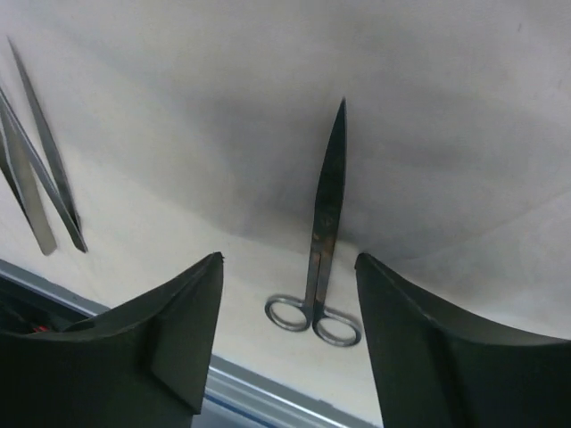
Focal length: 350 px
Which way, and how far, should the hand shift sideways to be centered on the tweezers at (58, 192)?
left by 13.1 cm
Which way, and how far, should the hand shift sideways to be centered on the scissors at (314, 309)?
right by 1.3 cm
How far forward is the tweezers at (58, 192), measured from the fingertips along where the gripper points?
5.6 cm
